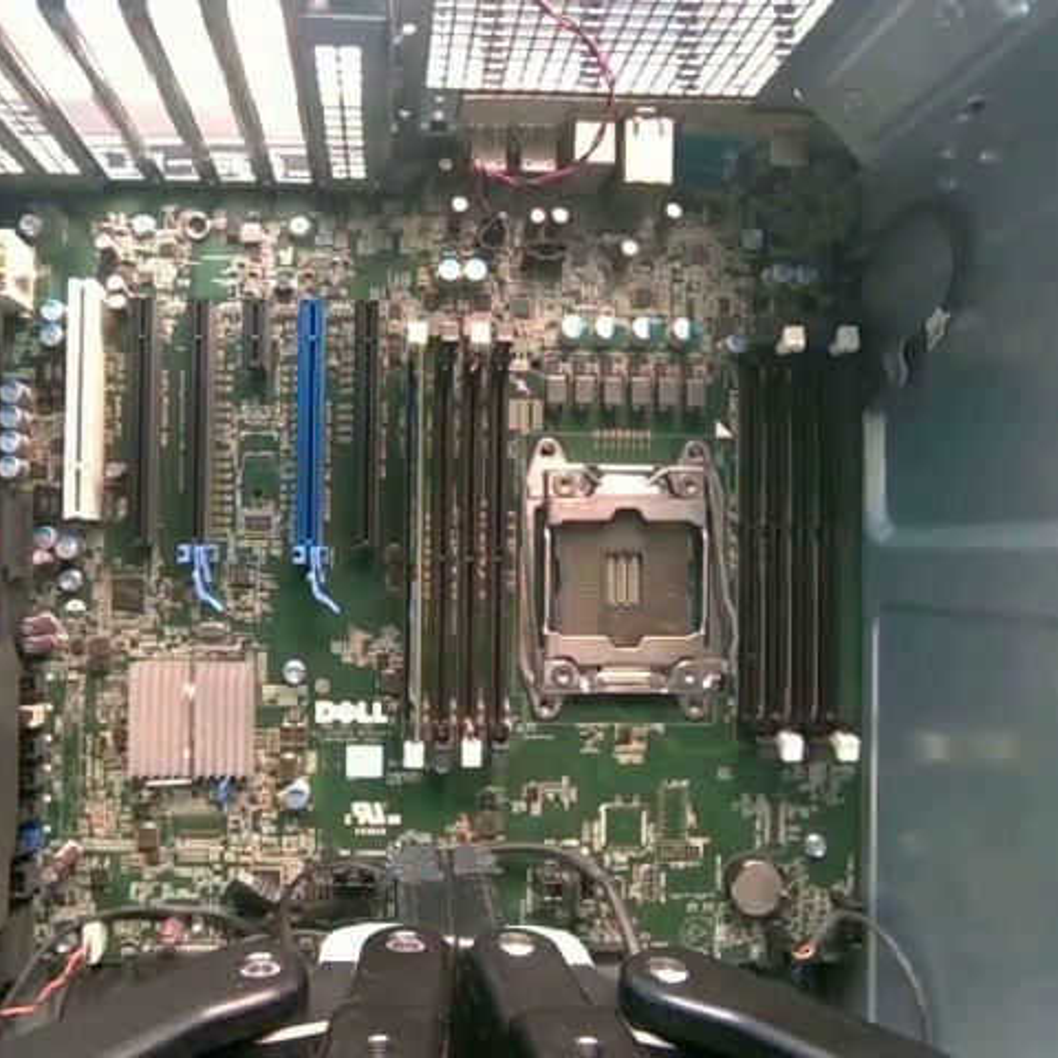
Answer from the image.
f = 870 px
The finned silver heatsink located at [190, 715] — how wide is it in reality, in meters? approx. 0.045 m
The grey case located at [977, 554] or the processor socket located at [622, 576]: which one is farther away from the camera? the processor socket
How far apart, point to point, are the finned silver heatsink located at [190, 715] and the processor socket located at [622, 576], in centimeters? approx. 16.7 cm
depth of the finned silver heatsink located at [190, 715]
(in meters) approx. 0.315 m
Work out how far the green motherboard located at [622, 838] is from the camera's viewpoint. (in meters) approx. 0.325 m
